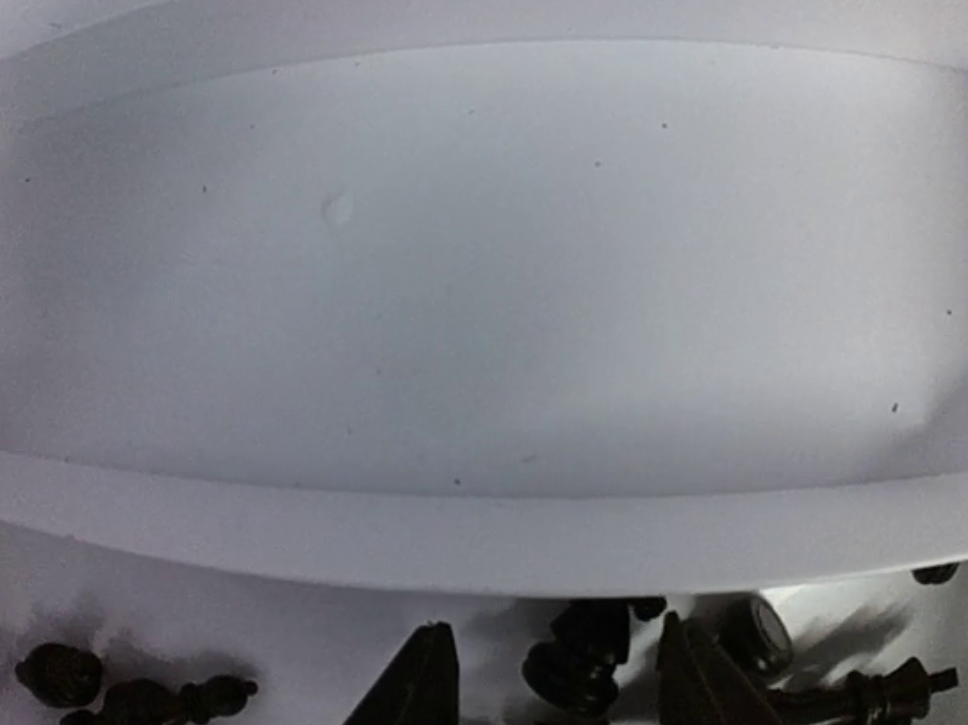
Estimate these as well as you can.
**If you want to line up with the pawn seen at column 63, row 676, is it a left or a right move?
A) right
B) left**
B)

